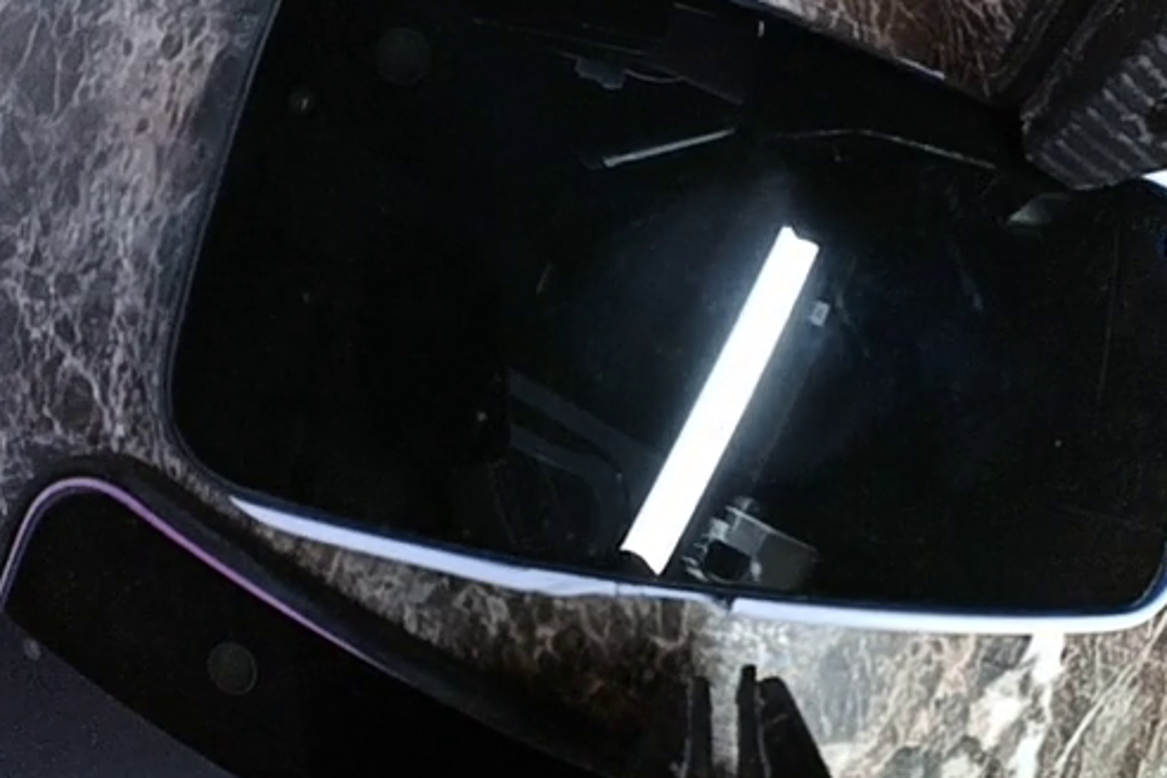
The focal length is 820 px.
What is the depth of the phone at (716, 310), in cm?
10.8
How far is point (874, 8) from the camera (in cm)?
12.0
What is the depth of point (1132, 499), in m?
0.11
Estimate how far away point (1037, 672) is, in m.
0.12
